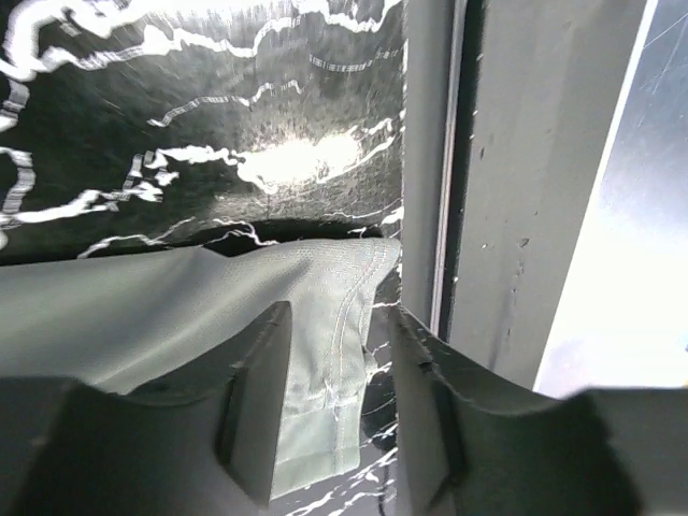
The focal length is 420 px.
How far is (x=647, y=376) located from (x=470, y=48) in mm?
631

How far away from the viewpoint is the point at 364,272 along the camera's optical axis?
8.79 inches

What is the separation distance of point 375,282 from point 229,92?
0.123 m

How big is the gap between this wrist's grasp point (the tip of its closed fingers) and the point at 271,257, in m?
0.057

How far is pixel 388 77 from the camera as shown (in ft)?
0.615

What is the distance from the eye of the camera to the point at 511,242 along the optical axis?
287 mm

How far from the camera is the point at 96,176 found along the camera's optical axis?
0.151 meters

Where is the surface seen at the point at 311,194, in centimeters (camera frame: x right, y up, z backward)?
(-1.6, 3.2, -19.8)

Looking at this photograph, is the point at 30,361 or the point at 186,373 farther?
the point at 30,361

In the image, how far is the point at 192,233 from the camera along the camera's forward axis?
0.179 metres

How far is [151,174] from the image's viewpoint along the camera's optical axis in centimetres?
16.0

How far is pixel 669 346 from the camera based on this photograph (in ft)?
1.930

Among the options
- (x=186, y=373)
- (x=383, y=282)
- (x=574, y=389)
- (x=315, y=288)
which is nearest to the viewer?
(x=186, y=373)

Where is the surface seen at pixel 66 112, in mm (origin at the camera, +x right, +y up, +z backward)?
(-93, 50, -138)

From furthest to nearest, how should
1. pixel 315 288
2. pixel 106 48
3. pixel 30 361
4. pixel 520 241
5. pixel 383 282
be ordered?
pixel 520 241 > pixel 383 282 > pixel 315 288 > pixel 30 361 > pixel 106 48

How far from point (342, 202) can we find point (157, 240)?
0.284 ft

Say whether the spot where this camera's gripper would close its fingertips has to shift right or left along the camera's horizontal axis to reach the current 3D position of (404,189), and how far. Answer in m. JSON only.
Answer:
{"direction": "right", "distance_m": 0.034}

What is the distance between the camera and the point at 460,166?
0.771 feet

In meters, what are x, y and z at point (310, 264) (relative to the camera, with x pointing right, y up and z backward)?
(-0.017, -0.001, -0.202)

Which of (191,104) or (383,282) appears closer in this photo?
(191,104)

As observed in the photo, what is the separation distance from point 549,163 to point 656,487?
27.0 centimetres

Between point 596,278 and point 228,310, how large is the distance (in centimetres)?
33.3

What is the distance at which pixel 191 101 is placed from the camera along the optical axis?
0.506 feet

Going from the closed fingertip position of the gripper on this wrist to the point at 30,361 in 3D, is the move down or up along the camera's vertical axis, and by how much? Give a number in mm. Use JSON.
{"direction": "down", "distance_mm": 20}

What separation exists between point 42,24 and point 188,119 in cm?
4.9

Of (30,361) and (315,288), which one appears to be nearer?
(30,361)

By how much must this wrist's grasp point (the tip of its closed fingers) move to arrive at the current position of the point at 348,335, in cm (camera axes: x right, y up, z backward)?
(0.4, -2.3, -9.3)
